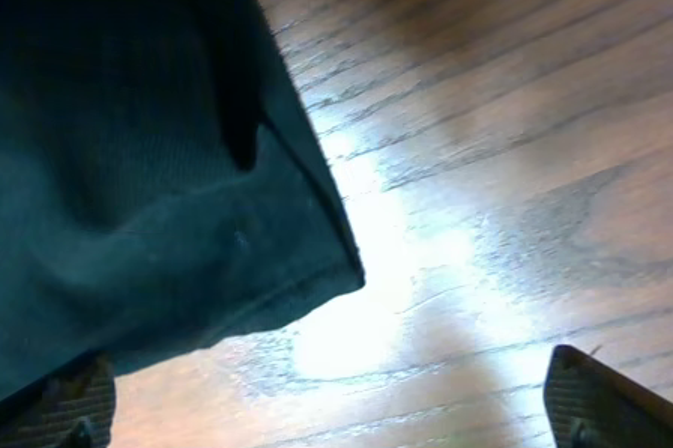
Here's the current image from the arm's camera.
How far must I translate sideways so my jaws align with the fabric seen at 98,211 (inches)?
Probably 2.4 in to the left.

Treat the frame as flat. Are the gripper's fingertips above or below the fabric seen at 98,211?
The gripper's fingertips appear below the fabric seen at 98,211 in the frame.

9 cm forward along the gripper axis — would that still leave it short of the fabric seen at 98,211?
No.

